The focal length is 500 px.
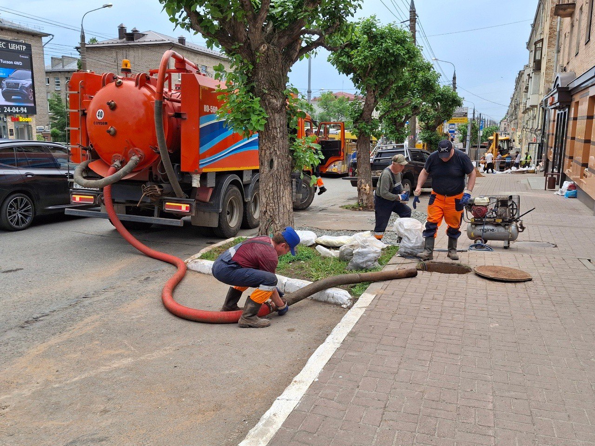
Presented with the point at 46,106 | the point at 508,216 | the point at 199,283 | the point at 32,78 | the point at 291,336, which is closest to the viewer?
the point at 291,336

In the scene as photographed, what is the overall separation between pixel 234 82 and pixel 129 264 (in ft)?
10.5

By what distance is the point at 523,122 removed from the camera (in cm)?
6378

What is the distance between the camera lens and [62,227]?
10227mm

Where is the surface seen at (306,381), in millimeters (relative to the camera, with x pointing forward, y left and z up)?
(3641, -63, -1157)

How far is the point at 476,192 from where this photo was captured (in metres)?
18.3

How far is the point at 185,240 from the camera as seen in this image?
942 cm

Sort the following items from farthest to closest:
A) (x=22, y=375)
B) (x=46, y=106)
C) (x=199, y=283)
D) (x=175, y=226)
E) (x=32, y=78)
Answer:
(x=46, y=106), (x=32, y=78), (x=175, y=226), (x=199, y=283), (x=22, y=375)

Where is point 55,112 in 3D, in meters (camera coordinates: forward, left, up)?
(46.47, 22.57, 10.34)

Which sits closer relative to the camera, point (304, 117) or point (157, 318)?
point (157, 318)

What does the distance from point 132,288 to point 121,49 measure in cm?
4838

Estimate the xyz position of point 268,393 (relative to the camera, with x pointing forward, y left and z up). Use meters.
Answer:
(3.73, 0.22, -1.28)

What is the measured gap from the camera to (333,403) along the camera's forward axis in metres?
3.34

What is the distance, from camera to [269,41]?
7.32m

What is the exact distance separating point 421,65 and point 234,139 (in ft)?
60.0

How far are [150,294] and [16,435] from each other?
3065 millimetres

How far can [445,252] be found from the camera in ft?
25.5

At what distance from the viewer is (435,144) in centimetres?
3619

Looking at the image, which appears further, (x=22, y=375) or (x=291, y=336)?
(x=291, y=336)

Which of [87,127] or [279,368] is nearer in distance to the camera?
[279,368]

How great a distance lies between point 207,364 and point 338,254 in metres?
3.38

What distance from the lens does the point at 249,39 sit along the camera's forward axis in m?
7.10

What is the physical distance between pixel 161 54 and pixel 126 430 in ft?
162
